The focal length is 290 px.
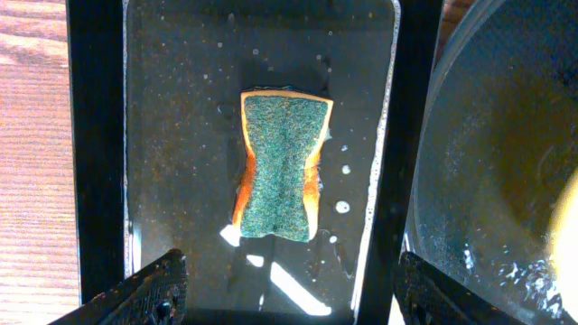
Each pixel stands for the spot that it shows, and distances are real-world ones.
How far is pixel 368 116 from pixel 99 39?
0.17 meters

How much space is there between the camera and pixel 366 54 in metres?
0.19

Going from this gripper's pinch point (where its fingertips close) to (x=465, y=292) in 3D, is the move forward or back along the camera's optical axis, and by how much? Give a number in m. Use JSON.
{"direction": "back", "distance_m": 0.029}

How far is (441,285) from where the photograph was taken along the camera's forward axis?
0.231 feet

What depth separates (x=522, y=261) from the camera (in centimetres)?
22.6

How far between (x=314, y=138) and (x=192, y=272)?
131 mm

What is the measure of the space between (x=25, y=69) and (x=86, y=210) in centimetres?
10.0

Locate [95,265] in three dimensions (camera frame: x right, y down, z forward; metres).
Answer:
(-0.117, 0.062, 0.174)

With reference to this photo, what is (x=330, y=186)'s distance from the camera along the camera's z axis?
8.06 inches

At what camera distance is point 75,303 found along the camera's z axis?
0.21 meters

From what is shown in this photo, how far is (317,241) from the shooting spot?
21.1 cm

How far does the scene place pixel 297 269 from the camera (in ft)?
0.70

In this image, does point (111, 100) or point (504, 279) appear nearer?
point (111, 100)

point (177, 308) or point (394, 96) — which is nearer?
point (177, 308)

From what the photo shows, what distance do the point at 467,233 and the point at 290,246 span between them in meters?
0.13

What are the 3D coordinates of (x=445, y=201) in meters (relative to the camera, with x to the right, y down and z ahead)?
(0.113, 0.028, 0.213)

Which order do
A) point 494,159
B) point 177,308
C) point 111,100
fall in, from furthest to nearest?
point 494,159 > point 111,100 > point 177,308

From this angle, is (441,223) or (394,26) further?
(441,223)

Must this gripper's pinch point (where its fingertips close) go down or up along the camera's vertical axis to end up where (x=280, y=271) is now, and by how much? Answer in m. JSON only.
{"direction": "down", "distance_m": 0.045}

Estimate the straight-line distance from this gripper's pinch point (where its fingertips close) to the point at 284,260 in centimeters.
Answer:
12.3

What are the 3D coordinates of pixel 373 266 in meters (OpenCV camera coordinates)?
(0.059, 0.075, 0.211)

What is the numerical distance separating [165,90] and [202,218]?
3.48 inches

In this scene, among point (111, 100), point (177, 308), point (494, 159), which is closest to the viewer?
point (177, 308)

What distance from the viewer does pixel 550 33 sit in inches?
7.68

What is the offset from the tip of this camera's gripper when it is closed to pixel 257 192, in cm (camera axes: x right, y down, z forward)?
(-1.9, -1.6, 7.9)

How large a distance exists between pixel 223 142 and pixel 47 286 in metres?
0.17

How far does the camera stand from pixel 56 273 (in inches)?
8.10
